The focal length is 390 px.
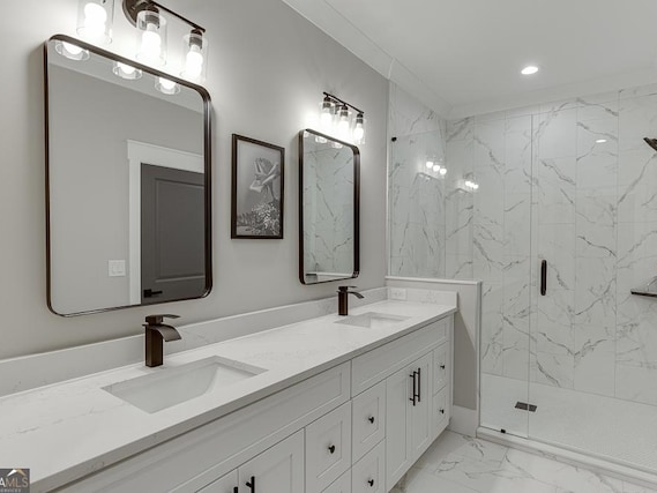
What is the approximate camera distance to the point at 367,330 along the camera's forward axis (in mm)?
1837

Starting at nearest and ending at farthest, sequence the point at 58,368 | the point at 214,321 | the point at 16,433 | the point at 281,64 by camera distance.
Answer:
the point at 16,433, the point at 58,368, the point at 214,321, the point at 281,64

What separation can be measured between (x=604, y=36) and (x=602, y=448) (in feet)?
8.17

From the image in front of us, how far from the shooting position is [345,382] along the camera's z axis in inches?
58.8

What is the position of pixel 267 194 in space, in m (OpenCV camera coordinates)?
(-0.29, -0.25, 1.88)

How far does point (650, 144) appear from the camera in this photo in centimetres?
262

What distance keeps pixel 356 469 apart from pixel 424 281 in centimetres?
144

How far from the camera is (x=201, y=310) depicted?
1.59 metres

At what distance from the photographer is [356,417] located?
1.55 meters

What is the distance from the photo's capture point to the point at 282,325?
6.31 ft

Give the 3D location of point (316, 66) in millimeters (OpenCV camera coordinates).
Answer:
(-65, -1012, 2207)

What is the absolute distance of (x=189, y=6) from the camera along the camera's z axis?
151 centimetres

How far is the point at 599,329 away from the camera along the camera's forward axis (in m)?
2.98

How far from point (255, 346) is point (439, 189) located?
2334 mm

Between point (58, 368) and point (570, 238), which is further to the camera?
point (570, 238)

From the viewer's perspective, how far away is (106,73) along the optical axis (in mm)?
1273

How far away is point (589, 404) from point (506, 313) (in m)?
0.83

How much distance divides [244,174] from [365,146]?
1135 mm

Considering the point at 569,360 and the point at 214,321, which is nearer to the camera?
the point at 214,321

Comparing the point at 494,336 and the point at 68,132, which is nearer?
the point at 68,132

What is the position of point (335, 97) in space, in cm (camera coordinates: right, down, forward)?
(4, -88, 233)

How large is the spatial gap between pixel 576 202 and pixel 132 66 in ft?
9.83

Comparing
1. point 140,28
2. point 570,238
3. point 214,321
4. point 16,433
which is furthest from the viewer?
point 570,238
